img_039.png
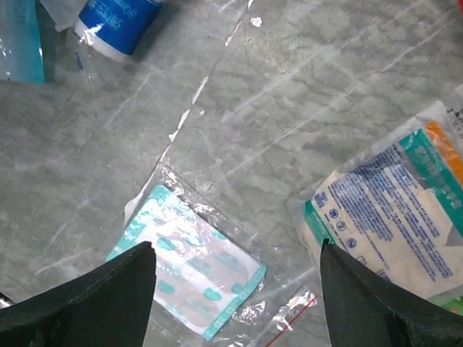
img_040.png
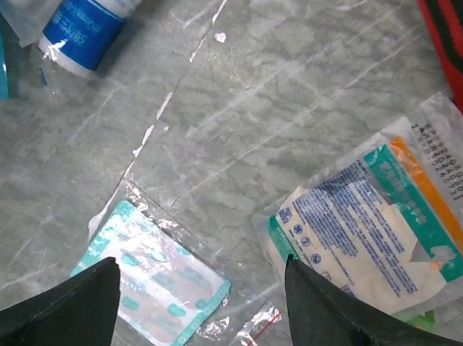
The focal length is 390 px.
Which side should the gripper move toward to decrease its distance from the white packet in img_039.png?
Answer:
Right.
